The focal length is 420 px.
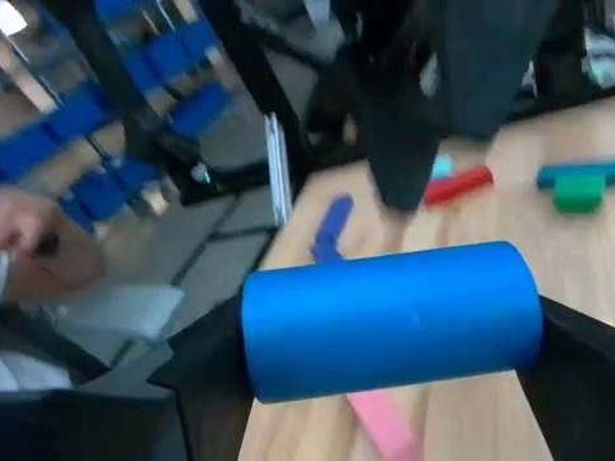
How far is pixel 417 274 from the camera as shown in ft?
0.274

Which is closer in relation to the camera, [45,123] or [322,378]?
[322,378]

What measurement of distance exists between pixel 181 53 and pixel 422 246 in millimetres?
2702

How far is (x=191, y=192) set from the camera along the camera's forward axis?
2.449ft

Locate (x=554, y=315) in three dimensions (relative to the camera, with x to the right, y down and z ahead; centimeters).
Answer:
(5.1, 1.8, 8.1)

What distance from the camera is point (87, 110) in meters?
2.542

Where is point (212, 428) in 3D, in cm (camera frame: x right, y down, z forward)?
(-1.7, 3.6, 7.6)

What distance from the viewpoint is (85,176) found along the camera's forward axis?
2900 millimetres

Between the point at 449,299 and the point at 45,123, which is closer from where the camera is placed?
the point at 449,299

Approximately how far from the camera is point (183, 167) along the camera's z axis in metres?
0.717

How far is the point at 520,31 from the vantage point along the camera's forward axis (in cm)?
10.7

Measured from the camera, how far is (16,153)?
2.155 m

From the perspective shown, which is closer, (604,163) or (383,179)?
(383,179)

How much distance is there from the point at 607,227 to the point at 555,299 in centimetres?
8.4

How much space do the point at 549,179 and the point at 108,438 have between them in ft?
1.330

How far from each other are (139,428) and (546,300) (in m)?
0.085

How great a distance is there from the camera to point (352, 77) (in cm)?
16.6
